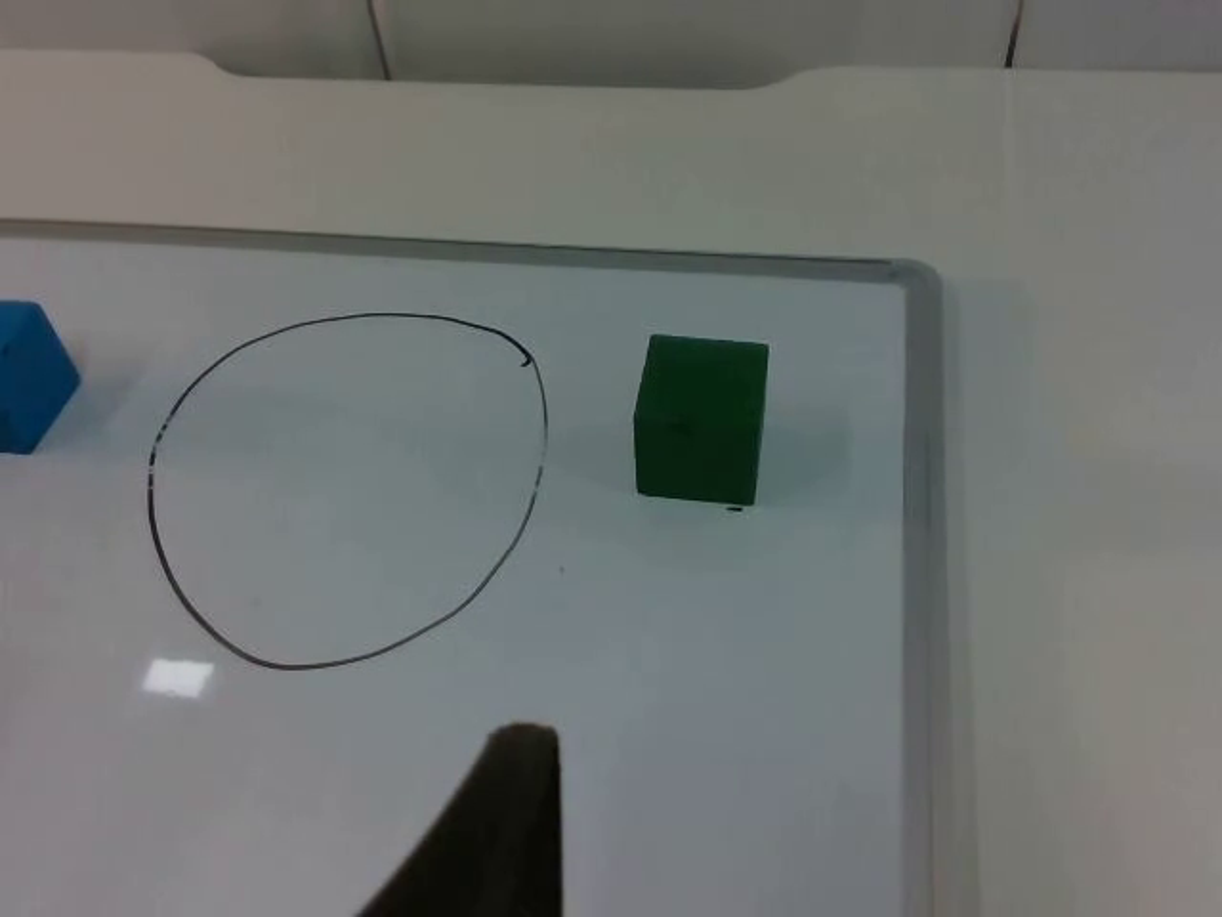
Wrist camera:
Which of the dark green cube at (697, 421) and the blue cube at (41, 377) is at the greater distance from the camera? blue cube
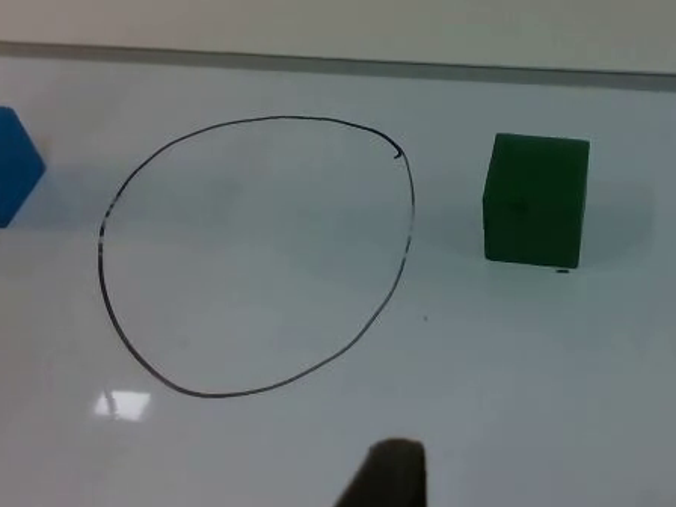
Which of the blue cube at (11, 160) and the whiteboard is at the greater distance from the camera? blue cube
